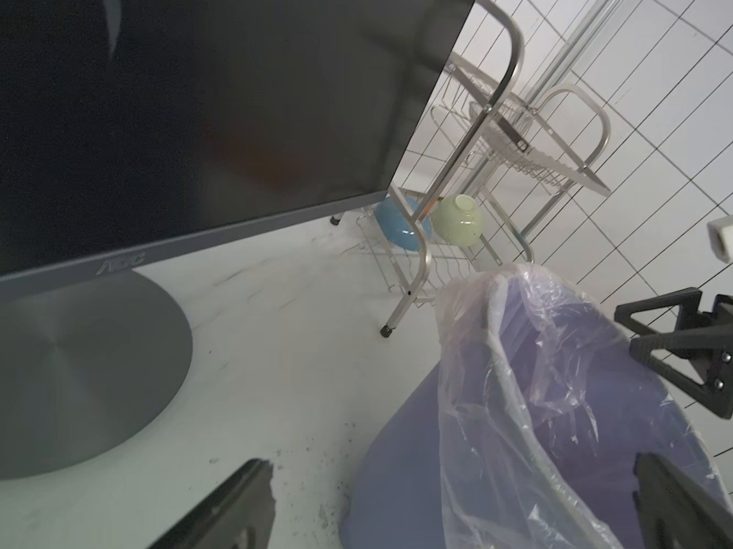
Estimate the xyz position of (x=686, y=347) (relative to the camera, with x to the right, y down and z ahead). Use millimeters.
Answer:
(263, 57, 265)

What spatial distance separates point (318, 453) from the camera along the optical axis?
0.424 metres

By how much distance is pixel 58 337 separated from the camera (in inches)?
14.86

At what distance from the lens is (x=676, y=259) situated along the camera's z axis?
1.922 feet

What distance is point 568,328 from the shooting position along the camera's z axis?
0.342 m

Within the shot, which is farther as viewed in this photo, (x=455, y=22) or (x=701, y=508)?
(x=455, y=22)

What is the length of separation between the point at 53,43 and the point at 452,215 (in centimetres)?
64.7

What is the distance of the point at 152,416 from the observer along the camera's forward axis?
0.372m

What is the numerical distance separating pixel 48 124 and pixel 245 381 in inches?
12.84

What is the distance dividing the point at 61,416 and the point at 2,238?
22.7 centimetres

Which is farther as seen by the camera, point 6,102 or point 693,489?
point 6,102

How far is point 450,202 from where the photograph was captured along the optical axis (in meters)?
0.738

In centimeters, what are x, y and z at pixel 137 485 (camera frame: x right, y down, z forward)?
(-18.0, 15.9, 34.6)

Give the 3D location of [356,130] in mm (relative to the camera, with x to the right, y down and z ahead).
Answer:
(-6, -106, 291)

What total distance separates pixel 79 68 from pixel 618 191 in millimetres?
789

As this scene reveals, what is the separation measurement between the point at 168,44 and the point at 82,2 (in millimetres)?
30

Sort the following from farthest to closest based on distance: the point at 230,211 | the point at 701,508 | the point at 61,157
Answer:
the point at 230,211 > the point at 61,157 > the point at 701,508

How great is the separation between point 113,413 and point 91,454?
0.032 m

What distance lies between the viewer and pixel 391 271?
2.276 ft

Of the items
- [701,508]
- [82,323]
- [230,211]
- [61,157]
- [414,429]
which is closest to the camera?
[701,508]

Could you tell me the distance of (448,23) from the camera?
282mm

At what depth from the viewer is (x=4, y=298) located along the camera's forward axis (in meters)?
0.191

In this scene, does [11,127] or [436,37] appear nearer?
[11,127]
